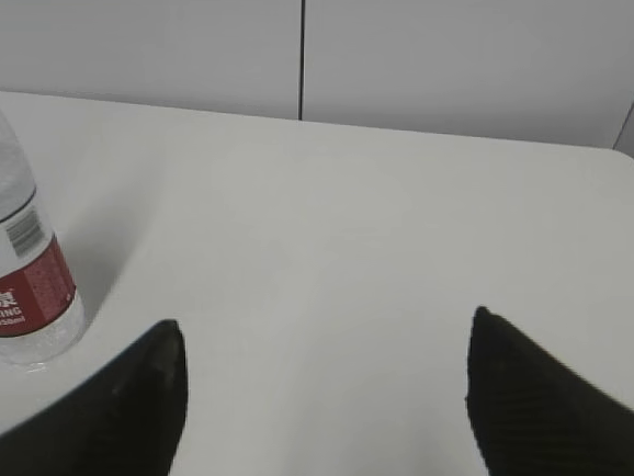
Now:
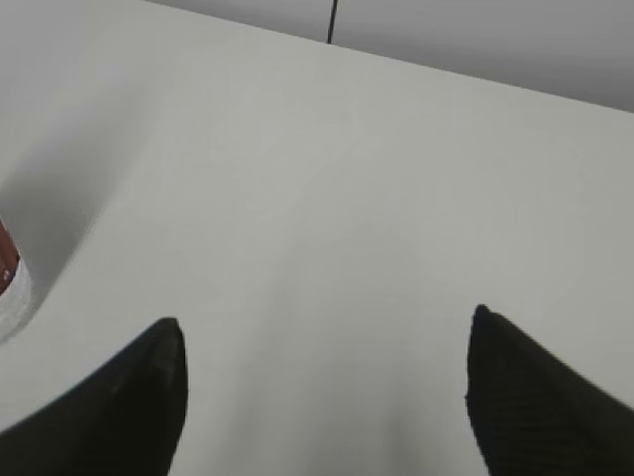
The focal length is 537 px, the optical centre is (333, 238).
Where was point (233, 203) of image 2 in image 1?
[228, 243]
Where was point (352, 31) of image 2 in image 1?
[318, 108]
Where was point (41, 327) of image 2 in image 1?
[92, 339]
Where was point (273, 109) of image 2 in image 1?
[257, 172]
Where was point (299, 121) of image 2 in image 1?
[278, 179]
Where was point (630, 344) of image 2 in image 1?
[541, 317]
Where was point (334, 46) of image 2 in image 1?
[306, 122]
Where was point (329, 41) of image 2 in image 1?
[300, 118]
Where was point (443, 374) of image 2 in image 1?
[393, 348]
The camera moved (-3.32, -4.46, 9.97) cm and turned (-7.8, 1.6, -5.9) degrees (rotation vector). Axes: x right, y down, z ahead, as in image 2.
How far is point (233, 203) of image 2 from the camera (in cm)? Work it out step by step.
In image 1: (228, 243)
Lens distortion: small
Without the rotation = (228, 243) rotated by (7.8, -1.6, 5.9) degrees = (215, 158)
Parallax in y = 158 - 203 = -45 px
Pixels from centre = 158 - 238 = -80 px
Depth = (focal length * move down - pixels from centre * move ahead) / parallax = (537 * (-4.46) - (-80) * 9.97) / (-45) = (-2395.02 - (-797.6)) / (-45) = -1597.42 / (-45) = 35.5 cm
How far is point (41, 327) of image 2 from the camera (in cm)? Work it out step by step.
In image 1: (92, 339)
Lens distortion: small
Without the rotation = (92, 339) rotated by (7.8, -1.6, 5.9) degrees = (72, 240)
Parallax in y = 240 - 327 = -87 px
Pixels from centre = 240 - 238 = 2 px
Depth = (focal length * move down - pixels from centre * move ahead) / parallax = (537 * (-4.46) - 2 * 9.97) / (-87) = (-2395.02 - 19.94) / (-87) = -2414.96 / (-87) = 27.8 cm
